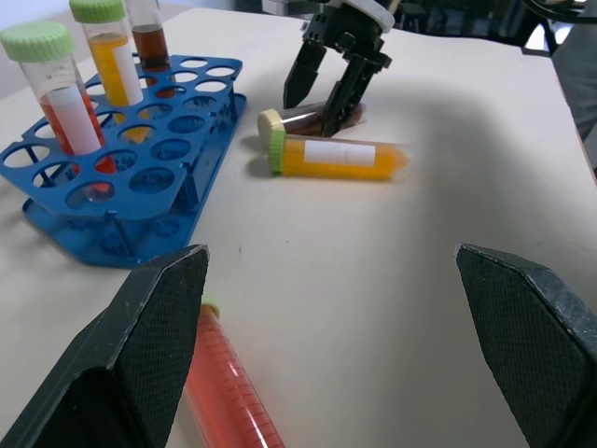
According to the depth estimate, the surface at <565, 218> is 27.4 cm from the camera.
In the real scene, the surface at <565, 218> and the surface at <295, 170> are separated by 21.2 cm, point to point.
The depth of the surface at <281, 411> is 17.5 cm.
